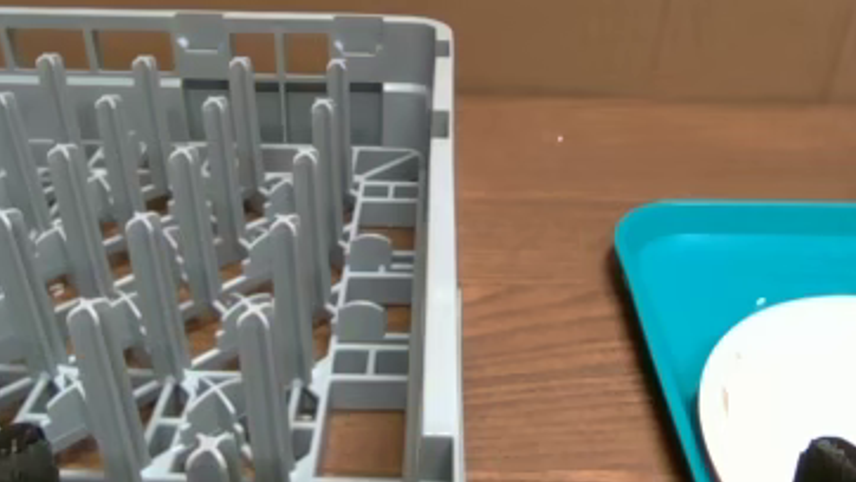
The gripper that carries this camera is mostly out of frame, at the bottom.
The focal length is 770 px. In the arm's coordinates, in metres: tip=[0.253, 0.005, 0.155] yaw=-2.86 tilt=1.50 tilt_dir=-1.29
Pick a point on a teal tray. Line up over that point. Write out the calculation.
Teal tray: pixel (722, 261)
Going straight down, the gripper lands: below the picture
Gap right in the picture ≈ 0.166 m
Gap up in the picture ≈ 0.284 m
Picture right, in the arm's axes = (cos(yaw), sin(yaw)) = (cos(-2.86), sin(-2.86)) = (-0.961, -0.278)
Picture up, in the arm's axes = (-sin(yaw), cos(yaw)) = (0.278, -0.961)
Move = gap right · picture right + gap up · picture up = 0.166 · (-0.961, -0.278) + 0.284 · (0.278, -0.961) = (-0.081, -0.319) m
New position = tip + move = (0.253, 0.005) + (-0.081, -0.319) = (0.172, -0.314) m
Length of the move = √((-0.081)² + (-0.319)²) = 0.329 m
Lined up to begin with (within 0.02 m)? 0.329 ≥ 0.02, so no
